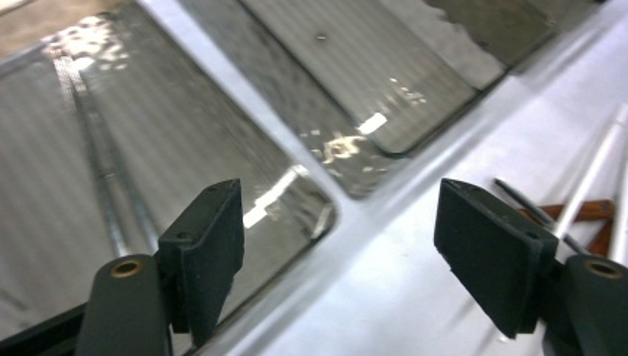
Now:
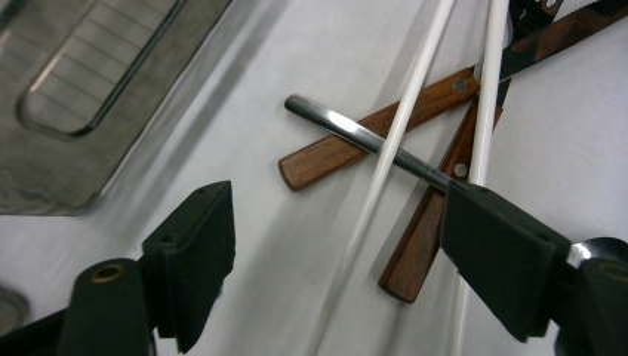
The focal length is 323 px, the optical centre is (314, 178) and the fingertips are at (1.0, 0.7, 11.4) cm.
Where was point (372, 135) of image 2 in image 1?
[548, 216]
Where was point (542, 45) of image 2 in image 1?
out of view
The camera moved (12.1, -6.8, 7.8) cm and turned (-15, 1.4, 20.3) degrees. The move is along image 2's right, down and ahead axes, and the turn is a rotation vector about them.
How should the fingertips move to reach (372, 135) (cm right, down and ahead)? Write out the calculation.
In image 1: (548, 216)
Lens distortion: small
With the camera's turn undone = (548, 216) rotated by (15, -1.4, -20.3) degrees = (528, 48)
Parallax in x = 528 - 372 = 156 px
Pixels from centre = 528 - 314 = 214 px
Depth = (focal length * move right - pixels from centre * move ahead) / parallax = (323 * 12.1 - 214 * 7.8) / 156 = (3908.3 - 1669.2) / 156 = 2239.1 / 156 = 14.4 cm
Right of the camera = (x - centre x) * depth / focal length = (372 - 314) * 14.4 / 323 = 2.6 cm
Down from the camera = (y - centre y) * depth / focal length = (135 - 178) * 14.4 / 323 = -1.9 cm
Offset = (right, down, depth) - fingertips = (2.6, -1.9, 14.4) - (1.0, 0.7, 11.4) = (1.6, -2.6, 3.0) cm
Is that point where the fingertips would close? no
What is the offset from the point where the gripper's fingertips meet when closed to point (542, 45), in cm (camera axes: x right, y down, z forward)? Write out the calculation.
In image 1: out of view, so can't triangulate
Depth ≈ 15.5 cm
Right of the camera ≈ 11.1 cm
Down from the camera ≈ -6.5 cm
Offset = (right, down, depth) - fingertips = (11.1, -6.5, 15.5) - (1.0, 0.7, 11.4) = (10.1, -7.2, 4.1) cm
Is that point where the fingertips would close? no
